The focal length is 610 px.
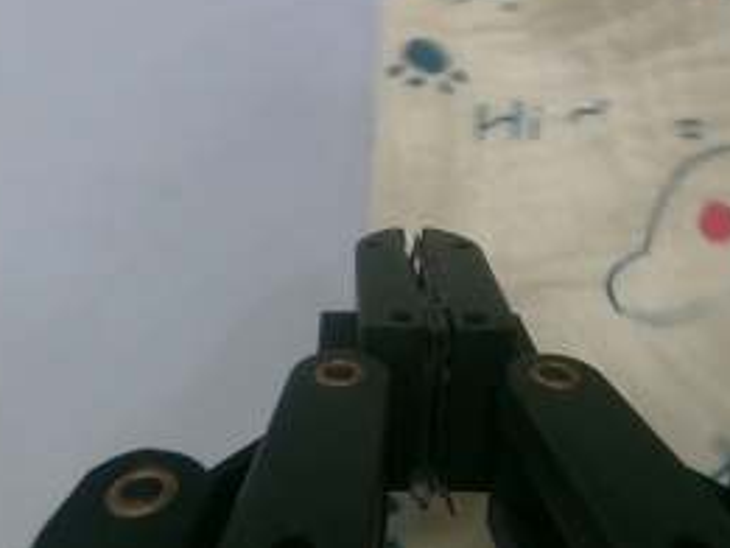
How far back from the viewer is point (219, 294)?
0.124 metres

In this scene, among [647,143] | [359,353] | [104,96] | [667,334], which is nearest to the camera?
[359,353]

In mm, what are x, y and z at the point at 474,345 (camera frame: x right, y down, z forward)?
(14, 9, 80)

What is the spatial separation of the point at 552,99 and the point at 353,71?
0.154 feet

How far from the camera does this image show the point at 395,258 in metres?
0.101

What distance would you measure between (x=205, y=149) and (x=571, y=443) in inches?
4.22

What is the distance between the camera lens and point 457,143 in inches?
5.07

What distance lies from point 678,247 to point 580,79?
0.046 m

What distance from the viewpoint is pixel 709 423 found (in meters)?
0.097

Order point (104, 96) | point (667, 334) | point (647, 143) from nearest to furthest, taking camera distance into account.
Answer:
point (667, 334), point (647, 143), point (104, 96)

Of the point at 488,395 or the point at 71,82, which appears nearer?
the point at 488,395

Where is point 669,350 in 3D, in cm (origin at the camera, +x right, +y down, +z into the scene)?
(5.2, 1.3, 10.2)

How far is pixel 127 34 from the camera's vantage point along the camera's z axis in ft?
0.521

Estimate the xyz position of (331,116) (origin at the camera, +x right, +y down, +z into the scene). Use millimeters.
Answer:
(-8, -36, 142)

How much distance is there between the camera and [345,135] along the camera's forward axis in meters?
0.138

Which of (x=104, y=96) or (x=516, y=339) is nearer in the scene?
(x=516, y=339)

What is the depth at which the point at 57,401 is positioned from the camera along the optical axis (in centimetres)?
11.6

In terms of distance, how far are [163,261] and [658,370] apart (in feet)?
0.321

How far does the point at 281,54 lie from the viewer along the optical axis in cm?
15.2

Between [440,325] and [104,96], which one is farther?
[104,96]

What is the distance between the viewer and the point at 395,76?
13.9 cm

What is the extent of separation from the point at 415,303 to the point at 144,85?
0.102m

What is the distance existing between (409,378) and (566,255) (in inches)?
1.85
